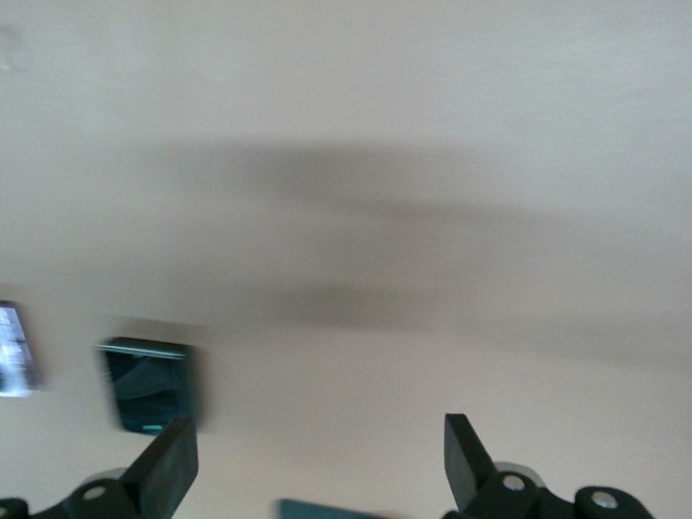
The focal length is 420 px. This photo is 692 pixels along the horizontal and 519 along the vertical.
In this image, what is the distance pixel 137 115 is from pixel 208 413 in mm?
239

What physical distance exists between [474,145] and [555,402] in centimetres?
18.4

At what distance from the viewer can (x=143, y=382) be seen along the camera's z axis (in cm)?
34.0

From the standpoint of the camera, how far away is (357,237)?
277 millimetres

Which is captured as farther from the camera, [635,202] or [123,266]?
[123,266]

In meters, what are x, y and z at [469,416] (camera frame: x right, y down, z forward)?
(0.088, 0.111, 0.304)

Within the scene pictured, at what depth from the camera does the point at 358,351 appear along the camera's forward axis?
0.30 m

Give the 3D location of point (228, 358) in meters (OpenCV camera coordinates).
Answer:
(-0.095, 0.074, 0.330)

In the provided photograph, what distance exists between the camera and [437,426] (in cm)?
31.2

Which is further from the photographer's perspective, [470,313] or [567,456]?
[567,456]

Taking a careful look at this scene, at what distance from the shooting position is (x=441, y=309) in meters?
0.28

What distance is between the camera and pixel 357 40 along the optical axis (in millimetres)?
239

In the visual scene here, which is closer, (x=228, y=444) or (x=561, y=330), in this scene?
(x=561, y=330)

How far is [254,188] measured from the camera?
28.0cm

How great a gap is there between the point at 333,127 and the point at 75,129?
0.610 feet

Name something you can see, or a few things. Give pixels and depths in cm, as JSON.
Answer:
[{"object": "small black flip phone", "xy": [151, 385], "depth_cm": 33.9}, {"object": "lilac-white flip phone", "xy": [15, 351], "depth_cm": 35.9}]

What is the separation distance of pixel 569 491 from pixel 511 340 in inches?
5.24

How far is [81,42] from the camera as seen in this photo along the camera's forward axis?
0.886 feet
